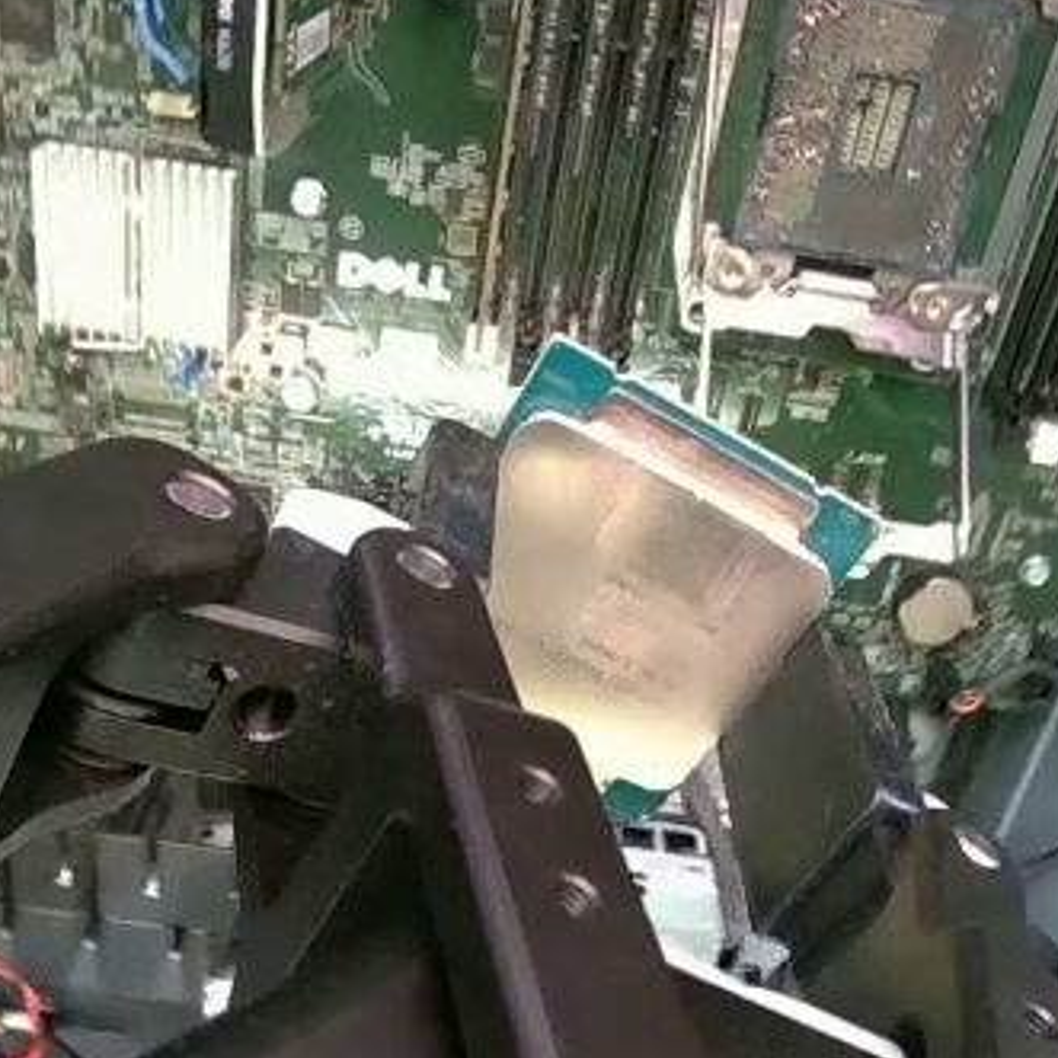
Q: If you stretched a string from the finned silver heatsink near column 142, row 234 straight to the cpu near column 637, row 586, how long would it be?
[A] 7.5 inches
[B] 3.0 inches
[C] 4.7 inches
[D] 1.9 inches
A: A
Q: Not the length, the width: how wide is the finned silver heatsink near column 142, row 234?
[A] 1.8 inches
[B] 0.4 inches
[C] 0.8 inches
A: A
Q: So which is further, the finned silver heatsink near column 142, row 234 or the cpu near column 637, row 586?
[A] the finned silver heatsink
[B] the cpu
A: A
